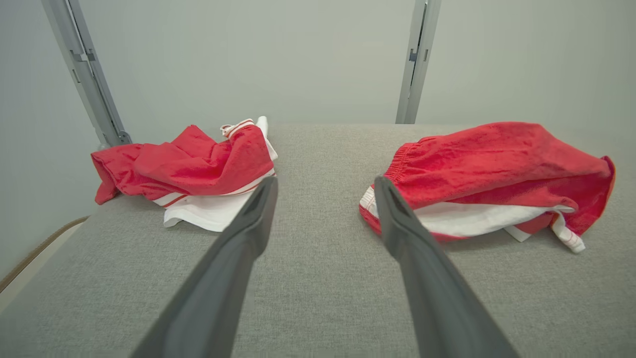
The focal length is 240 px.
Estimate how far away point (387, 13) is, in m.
0.708
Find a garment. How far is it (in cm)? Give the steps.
Pixel: (489, 178)
Endpoints: (494, 230), (504, 122)
Size in pixels = √((504 - 494)² + (230 - 122)²) = 108 px
True size ≈ 10.7 cm
Depth = focal length × true size / size in pixels = 240 × 10.7 / 108 = 23.8 cm
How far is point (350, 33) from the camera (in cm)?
73.0
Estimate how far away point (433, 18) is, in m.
0.715
